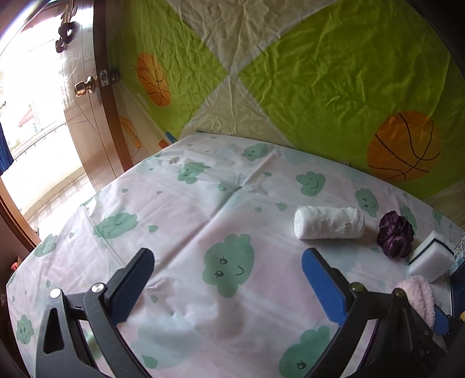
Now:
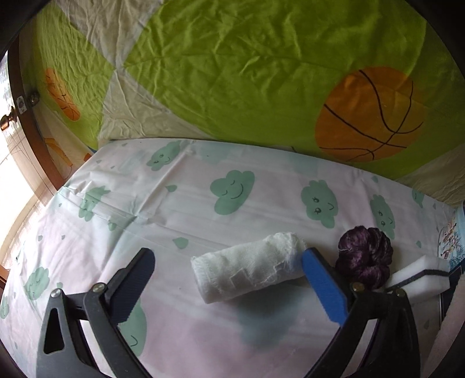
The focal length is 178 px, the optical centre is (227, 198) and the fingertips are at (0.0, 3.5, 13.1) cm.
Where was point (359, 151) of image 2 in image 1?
[395, 171]
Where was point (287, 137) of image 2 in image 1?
[348, 154]
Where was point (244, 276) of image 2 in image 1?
[327, 223]
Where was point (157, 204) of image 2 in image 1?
[258, 181]
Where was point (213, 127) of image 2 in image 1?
[298, 138]
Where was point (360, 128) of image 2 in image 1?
[397, 153]
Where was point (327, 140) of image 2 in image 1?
[374, 160]
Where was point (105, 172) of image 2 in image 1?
[200, 153]
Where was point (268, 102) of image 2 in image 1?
[341, 128]
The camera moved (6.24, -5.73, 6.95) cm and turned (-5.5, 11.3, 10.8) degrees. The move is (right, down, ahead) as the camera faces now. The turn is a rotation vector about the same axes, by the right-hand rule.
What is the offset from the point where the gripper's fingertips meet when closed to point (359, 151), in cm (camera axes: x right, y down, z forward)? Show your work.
Match in image 1: (395, 171)
Lens distortion: too large to triangulate
Depth ≈ 17.8 cm
Right of the camera ≈ 17.2 cm
Down from the camera ≈ -6.2 cm
Offset = (right, down, depth) − fingertips = (17.2, -6.2, 17.8) − (0.0, 3.5, 13.1) = (17.2, -9.7, 4.7) cm
Between the fingers? no
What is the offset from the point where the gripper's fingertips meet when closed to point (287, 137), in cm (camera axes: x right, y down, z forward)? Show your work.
Match in image 1: (348, 154)
Lens distortion: too large to triangulate
Depth ≈ 20.1 cm
Right of the camera ≈ 7.4 cm
Down from the camera ≈ -7.5 cm
Offset = (right, down, depth) − fingertips = (7.4, -7.5, 20.1) − (0.0, 3.5, 13.1) = (7.4, -11.0, 7.0) cm
Between the fingers? no
